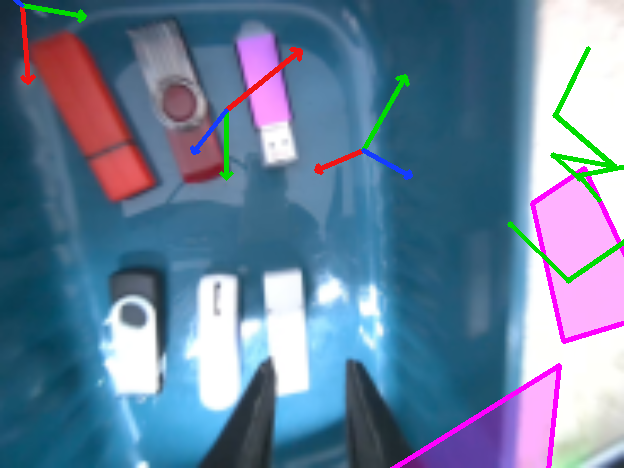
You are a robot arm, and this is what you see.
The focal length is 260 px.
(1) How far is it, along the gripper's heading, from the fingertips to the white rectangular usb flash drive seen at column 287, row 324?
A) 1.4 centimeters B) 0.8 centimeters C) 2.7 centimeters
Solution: C)
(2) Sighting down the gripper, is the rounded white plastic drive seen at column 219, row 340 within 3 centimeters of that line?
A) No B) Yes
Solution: A)
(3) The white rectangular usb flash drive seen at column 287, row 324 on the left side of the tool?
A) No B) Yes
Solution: B)
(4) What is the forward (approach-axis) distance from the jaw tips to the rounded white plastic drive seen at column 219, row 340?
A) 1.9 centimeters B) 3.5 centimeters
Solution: A)
